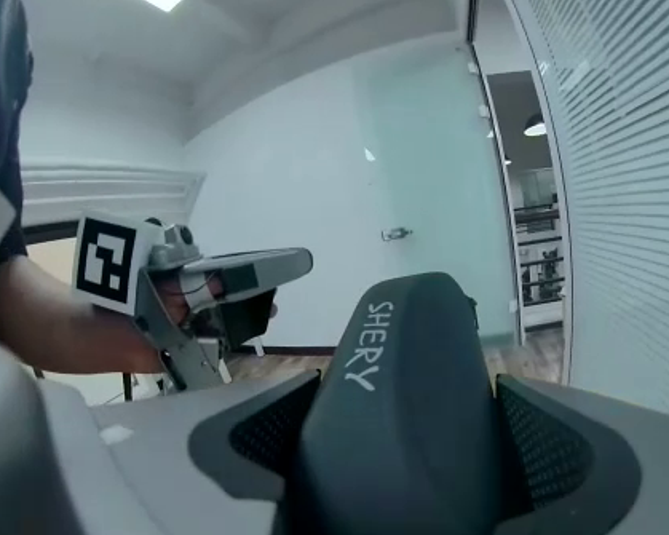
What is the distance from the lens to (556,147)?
47.9 centimetres

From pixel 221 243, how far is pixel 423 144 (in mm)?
2197

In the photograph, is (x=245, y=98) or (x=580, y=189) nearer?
(x=580, y=189)

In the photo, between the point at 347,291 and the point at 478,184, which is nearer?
the point at 478,184

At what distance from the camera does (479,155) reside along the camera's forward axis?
4.214ft

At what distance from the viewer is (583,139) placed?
351mm

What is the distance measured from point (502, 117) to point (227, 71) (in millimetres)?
2781

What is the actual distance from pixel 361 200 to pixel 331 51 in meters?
1.31

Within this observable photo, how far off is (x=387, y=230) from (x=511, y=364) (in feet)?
4.20

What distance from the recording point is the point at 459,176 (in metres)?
1.38

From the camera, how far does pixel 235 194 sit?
92.38 inches

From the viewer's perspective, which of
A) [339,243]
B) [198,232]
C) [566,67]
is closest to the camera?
[566,67]

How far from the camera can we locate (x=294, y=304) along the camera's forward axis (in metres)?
2.28

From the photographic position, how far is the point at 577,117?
34.8cm

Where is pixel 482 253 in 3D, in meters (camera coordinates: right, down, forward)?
(0.987, -0.095, 1.412)

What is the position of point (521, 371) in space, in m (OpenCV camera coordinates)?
(1.129, 0.688, 1.153)

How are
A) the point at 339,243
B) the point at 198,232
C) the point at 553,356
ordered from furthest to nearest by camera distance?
the point at 198,232 > the point at 339,243 > the point at 553,356

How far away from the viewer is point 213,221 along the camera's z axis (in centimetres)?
258.4

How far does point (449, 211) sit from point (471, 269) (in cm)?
43.5

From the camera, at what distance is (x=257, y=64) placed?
1984mm

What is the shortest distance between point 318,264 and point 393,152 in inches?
41.78

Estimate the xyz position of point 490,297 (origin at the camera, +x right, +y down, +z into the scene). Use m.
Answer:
(1.078, 0.227, 1.445)

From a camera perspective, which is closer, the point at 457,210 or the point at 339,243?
the point at 457,210
